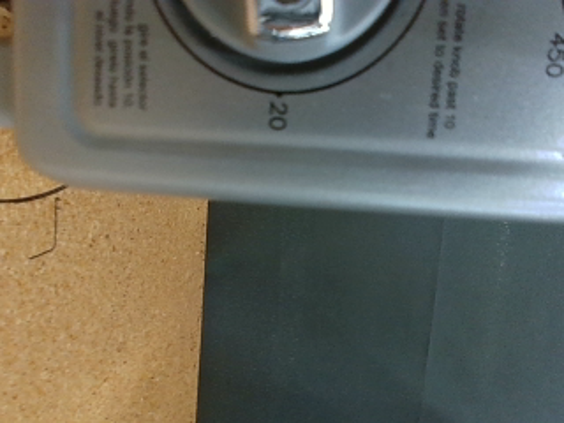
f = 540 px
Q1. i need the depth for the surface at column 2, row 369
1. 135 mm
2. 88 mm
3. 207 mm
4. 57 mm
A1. 3

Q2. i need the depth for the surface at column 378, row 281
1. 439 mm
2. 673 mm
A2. 1

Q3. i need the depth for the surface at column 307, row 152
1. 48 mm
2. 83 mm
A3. 2

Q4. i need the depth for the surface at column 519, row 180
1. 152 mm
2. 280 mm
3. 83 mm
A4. 3

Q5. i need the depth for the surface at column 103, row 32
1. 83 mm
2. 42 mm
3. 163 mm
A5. 1

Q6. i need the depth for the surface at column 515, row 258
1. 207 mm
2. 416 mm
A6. 2

